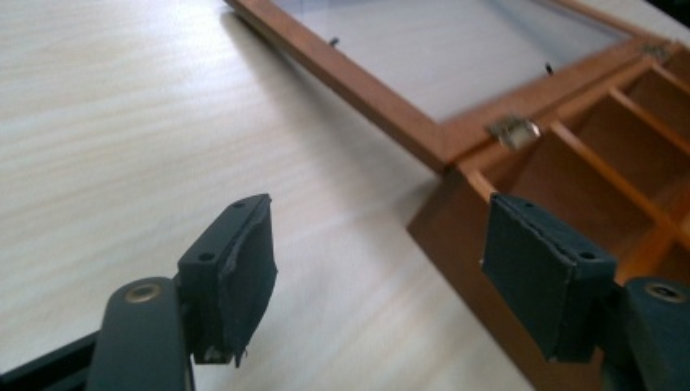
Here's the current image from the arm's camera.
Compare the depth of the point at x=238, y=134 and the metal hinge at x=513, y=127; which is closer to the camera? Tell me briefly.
Should be the metal hinge at x=513, y=127.
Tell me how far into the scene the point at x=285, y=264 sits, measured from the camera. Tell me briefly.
I'd say 5.9 inches.
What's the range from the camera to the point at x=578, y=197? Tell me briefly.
About 6.4 inches from the camera.
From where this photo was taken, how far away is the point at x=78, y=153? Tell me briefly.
I'd say 6.2 inches.
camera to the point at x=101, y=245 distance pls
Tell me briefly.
5.4 inches.
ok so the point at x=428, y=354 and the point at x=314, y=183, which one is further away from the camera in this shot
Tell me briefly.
The point at x=314, y=183, I'd say.
